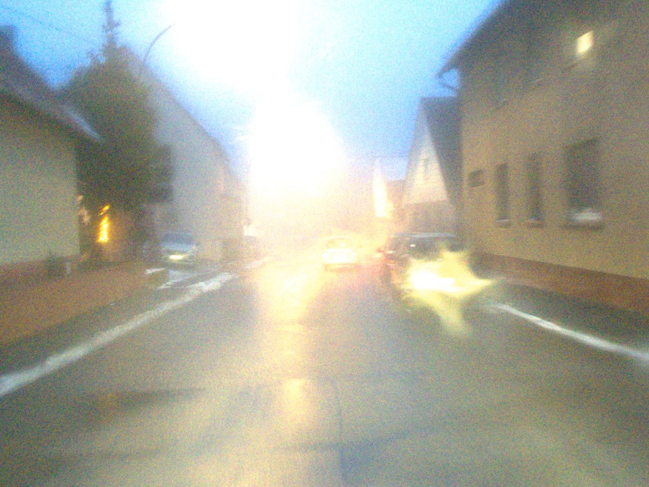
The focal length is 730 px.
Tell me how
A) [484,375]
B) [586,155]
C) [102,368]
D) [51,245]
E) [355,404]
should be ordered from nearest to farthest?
[355,404]
[484,375]
[102,368]
[586,155]
[51,245]

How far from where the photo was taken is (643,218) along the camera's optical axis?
1149 cm

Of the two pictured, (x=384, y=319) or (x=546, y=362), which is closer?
(x=546, y=362)

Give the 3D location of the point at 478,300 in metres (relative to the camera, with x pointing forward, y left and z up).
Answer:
(15.68, -3.34, -1.18)

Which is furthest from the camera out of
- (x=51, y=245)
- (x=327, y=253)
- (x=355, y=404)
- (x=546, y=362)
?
(x=327, y=253)

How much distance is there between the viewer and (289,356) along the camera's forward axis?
953 centimetres

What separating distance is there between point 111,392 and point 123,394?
232 millimetres

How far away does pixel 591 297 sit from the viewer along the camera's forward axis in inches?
540

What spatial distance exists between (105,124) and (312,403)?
13.9m

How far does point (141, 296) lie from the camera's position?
775 inches

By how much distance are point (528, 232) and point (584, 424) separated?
1204 cm

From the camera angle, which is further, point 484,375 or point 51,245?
point 51,245

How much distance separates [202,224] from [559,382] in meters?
35.7

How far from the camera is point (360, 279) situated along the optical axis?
31165 mm

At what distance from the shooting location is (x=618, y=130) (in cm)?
1227

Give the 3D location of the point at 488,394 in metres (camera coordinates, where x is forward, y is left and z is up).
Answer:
(7.08, -1.61, -1.41)

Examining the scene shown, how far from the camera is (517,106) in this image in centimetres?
1791

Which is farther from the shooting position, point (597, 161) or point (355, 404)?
point (597, 161)

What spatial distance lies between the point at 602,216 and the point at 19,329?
34.0 ft

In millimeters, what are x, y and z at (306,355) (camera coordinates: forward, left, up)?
(9448, 236, -1389)

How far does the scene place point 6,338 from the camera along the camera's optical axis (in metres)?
11.3

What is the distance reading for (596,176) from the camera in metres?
13.6

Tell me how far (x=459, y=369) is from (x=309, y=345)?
2749 mm
